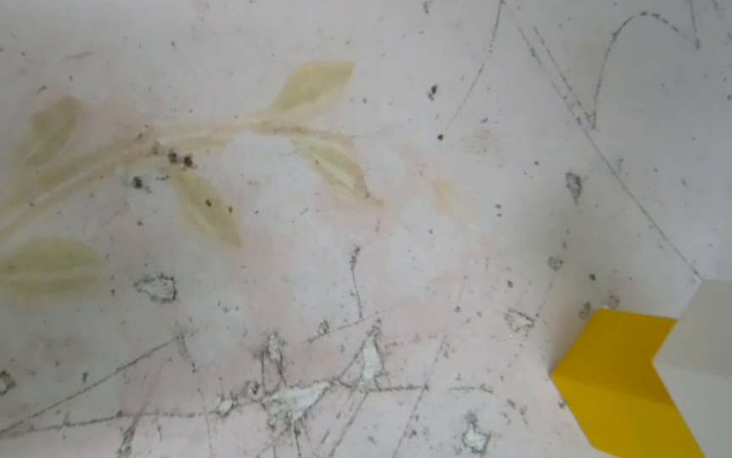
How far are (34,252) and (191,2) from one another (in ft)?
0.239

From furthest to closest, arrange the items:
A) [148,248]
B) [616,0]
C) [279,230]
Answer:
1. [616,0]
2. [279,230]
3. [148,248]

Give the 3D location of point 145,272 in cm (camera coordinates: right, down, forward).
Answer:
(-5.5, 1.0, 13.5)

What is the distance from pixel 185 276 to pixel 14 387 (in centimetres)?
4.7

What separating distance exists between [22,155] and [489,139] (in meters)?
0.146

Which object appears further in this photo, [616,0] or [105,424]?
[616,0]

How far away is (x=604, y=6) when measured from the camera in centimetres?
23.8

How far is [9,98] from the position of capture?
0.379 ft

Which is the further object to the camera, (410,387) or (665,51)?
(665,51)

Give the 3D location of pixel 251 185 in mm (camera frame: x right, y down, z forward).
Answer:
(-31, -11, 153)

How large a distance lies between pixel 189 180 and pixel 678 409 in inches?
5.66

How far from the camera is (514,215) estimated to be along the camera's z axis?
209 millimetres

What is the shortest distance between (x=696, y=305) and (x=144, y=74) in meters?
0.161

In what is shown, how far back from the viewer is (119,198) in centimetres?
13.1

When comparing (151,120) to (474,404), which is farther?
(474,404)

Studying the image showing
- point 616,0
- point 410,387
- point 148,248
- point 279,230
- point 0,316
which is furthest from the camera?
point 616,0

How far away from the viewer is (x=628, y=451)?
0.215 metres

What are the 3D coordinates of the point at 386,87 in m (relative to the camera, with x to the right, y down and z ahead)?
(0.005, -0.041, 0.179)

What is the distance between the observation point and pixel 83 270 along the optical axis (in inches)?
4.96

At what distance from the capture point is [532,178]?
0.214 meters

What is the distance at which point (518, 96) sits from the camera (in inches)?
8.31

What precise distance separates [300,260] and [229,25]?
6.4 cm

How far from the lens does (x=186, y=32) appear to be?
0.464ft
